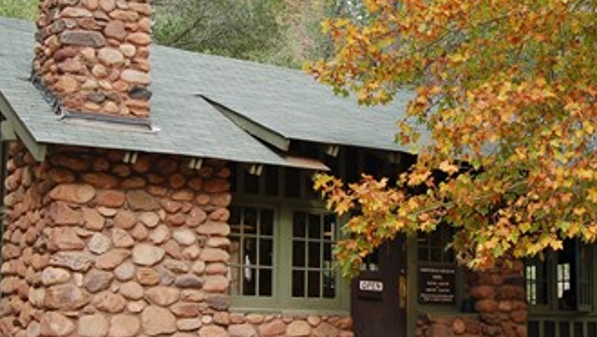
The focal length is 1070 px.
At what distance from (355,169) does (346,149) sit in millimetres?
287

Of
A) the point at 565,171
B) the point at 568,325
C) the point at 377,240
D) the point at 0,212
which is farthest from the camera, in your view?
the point at 568,325

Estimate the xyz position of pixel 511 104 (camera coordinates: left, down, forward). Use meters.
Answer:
(-1.87, -0.57, 9.31)

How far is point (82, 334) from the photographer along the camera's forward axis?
10468mm

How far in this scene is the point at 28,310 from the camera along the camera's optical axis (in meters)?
10.9

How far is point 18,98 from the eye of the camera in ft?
36.3

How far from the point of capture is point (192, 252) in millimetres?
11196

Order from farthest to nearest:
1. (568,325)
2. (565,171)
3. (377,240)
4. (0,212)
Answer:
(568,325)
(0,212)
(377,240)
(565,171)

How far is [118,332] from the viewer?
35.0 ft

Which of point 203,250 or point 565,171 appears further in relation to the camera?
point 203,250

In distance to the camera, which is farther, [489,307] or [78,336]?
[489,307]

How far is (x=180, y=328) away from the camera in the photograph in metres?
11.0

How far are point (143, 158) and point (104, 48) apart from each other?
123 cm

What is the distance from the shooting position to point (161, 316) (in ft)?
35.8

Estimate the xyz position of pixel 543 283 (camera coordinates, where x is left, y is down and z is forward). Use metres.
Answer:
(-3.43, 1.61, 14.69)

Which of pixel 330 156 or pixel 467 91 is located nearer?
pixel 467 91

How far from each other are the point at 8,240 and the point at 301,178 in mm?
3239

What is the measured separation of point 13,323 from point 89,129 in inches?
87.2

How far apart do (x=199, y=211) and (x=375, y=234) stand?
2043mm

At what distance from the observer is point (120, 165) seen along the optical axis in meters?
11.0

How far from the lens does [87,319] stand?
10.5 meters

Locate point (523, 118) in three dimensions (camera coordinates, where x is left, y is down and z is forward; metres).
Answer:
(-2.20, -0.49, 10.33)

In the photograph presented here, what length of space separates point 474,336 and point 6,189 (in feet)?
19.2
